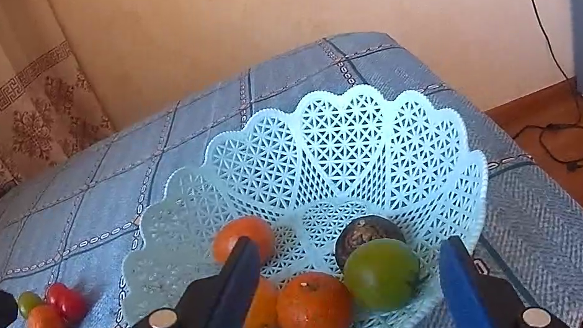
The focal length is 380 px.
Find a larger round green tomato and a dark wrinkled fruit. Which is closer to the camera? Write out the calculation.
Larger round green tomato: pixel (382, 267), depth ≈ 16.2 cm
Dark wrinkled fruit: pixel (366, 228), depth ≈ 20.0 cm
Depths: 16.2 < 20.0
Answer: larger round green tomato
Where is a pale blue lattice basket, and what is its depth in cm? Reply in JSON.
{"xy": [311, 169], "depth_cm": 28.3}
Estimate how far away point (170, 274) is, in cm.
21.3
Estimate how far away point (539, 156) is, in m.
1.232
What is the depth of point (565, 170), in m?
1.142
